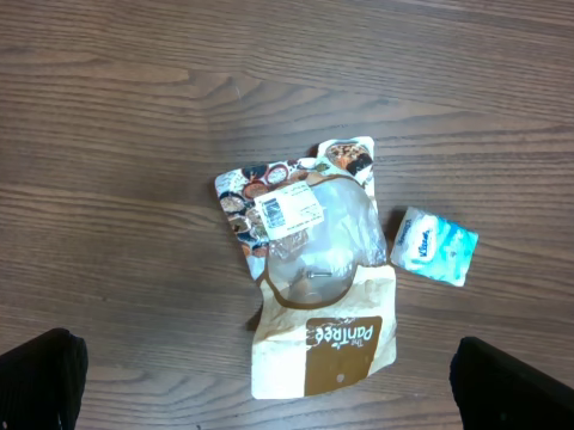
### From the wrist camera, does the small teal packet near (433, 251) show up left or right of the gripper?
right

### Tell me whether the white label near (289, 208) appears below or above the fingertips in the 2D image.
Above

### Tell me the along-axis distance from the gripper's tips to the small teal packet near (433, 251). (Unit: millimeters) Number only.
214

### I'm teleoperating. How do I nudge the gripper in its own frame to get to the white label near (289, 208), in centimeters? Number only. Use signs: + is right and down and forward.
1.9, 6.2, 21.6

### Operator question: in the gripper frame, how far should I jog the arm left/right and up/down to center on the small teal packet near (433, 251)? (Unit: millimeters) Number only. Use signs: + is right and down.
143, 101

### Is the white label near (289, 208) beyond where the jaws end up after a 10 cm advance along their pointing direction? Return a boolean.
True

